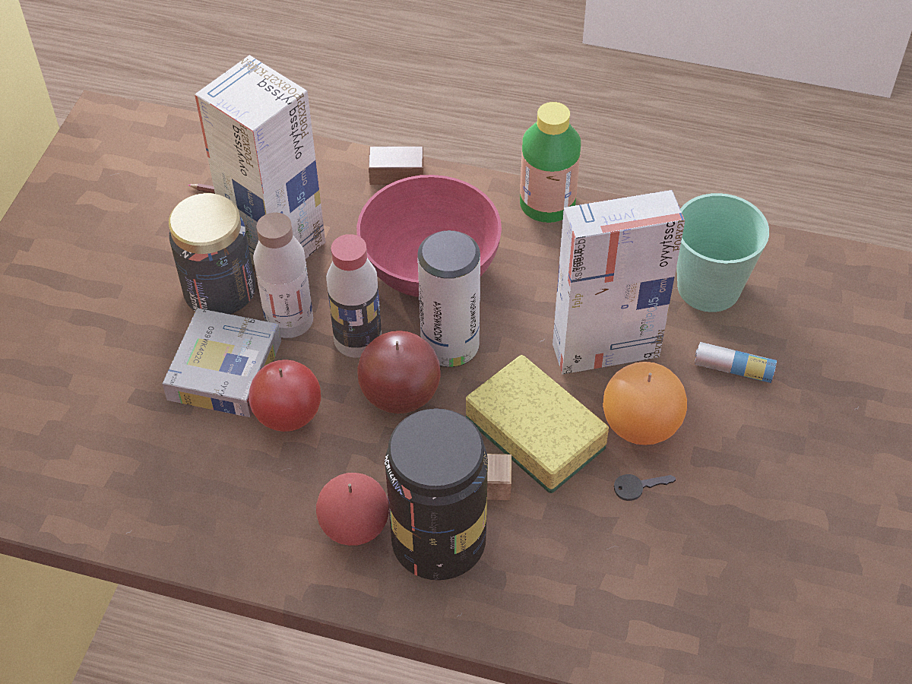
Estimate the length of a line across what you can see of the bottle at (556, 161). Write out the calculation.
Physical size ≈ 5.5 cm
Edge pixels: (521, 160), (579, 163)
Size in the image = √((579 - 521)² + (163 - 160)²) = 58 px
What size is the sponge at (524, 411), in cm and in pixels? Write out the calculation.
Physical size ≈ 11.2 cm
Edge pixels: (488, 379), (585, 465)
Size in the image = √((585 - 488)² + (465 - 379)²) = 130 px
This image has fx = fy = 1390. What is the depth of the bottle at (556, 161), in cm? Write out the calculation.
Depth = focal length · physical size / size in the image = 1390 · 5.5 / 58 = 131.8 cm
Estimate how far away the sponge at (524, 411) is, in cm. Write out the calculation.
Depth = focal length · physical size / size in the image = 1390 · 11.2 / 130 = 119.8 cm
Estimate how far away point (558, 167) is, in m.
1.310
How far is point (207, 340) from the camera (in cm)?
125.1
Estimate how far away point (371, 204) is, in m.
1.314
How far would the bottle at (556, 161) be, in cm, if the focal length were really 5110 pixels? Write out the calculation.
Depth = focal length · physical size / size in the image = 5110 · 5.5 / 58 = 484.6 cm
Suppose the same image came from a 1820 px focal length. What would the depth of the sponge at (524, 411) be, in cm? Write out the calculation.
Depth = focal length · physical size / size in the image = 1820 · 11.2 / 130 = 156.8 cm
